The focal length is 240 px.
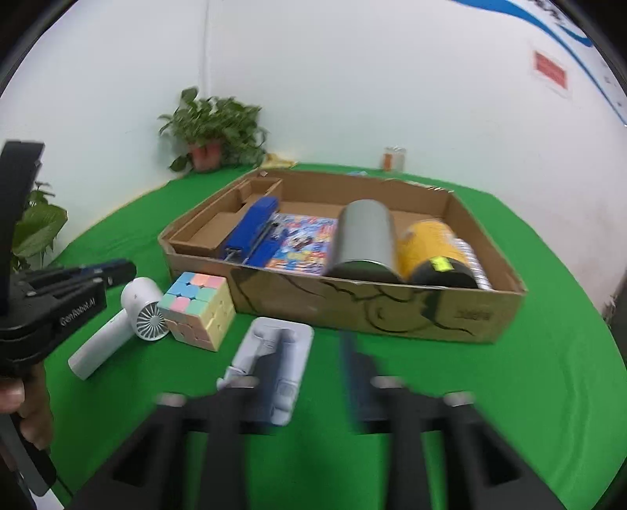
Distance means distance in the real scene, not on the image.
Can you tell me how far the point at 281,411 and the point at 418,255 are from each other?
7.66 inches

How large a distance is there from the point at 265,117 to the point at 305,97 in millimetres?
192

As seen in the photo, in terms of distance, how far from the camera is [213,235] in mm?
311

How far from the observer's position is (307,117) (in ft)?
2.711

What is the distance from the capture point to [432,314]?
0.710ft

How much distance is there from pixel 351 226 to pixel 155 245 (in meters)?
0.370

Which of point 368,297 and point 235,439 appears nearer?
point 235,439

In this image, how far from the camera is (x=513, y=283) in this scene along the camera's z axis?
0.707 feet

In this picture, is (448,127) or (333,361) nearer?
(333,361)

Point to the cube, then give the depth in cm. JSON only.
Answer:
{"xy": [200, 310], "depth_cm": 19.7}

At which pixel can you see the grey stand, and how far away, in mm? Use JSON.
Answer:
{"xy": [300, 348], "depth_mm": 219}

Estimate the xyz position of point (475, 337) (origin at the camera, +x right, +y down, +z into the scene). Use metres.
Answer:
(0.179, 0.073, 0.223)

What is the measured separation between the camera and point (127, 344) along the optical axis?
21.0 cm

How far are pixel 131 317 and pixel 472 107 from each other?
114.8 cm

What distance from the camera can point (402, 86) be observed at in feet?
2.201

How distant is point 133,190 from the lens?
2.132 ft

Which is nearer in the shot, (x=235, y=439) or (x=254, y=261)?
(x=235, y=439)

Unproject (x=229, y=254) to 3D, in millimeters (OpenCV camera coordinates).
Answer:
(-93, -19, 247)

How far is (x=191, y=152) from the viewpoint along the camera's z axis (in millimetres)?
804
